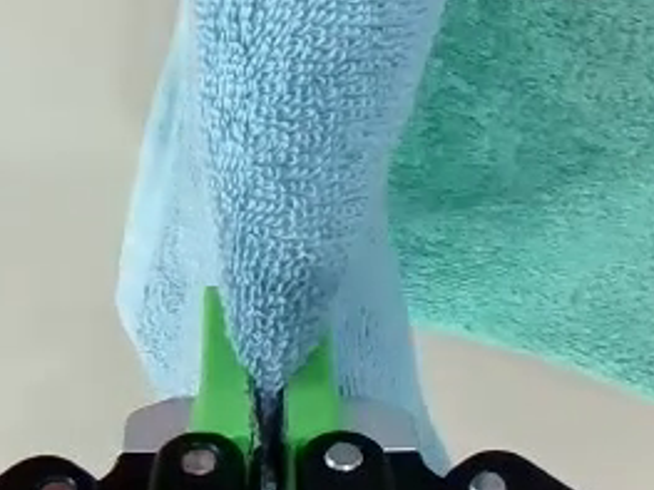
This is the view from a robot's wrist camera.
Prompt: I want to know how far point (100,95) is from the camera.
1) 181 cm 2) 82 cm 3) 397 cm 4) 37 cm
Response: 4)

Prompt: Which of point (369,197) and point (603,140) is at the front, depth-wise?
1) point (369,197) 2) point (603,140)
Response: 1)

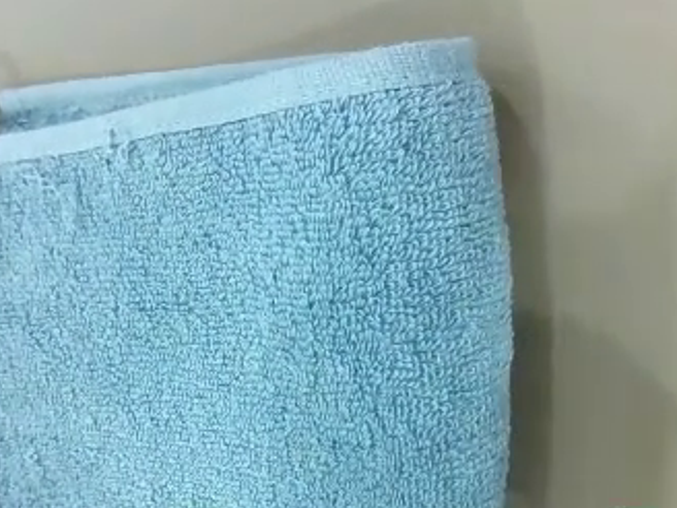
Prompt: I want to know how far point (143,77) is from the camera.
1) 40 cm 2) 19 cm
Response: 2)

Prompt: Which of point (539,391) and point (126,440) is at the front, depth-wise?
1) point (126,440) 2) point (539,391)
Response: 2)

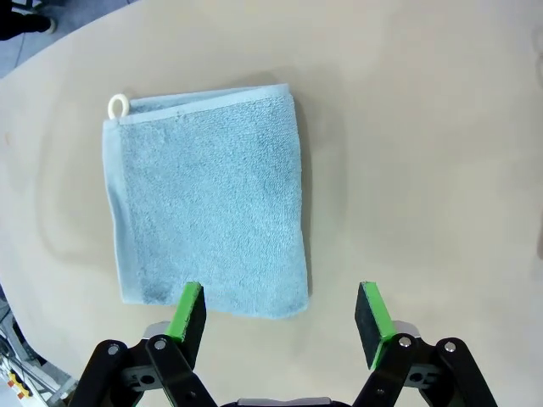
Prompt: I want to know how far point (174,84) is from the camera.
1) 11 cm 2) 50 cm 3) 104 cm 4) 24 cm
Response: 4)

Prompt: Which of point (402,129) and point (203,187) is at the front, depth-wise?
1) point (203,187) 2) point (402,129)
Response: 2)

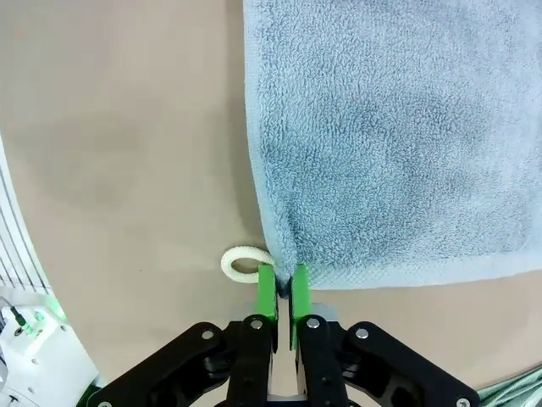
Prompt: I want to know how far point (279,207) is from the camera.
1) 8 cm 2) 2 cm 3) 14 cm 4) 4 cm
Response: 3)

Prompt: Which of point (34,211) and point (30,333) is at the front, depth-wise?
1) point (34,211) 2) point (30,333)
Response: 1)

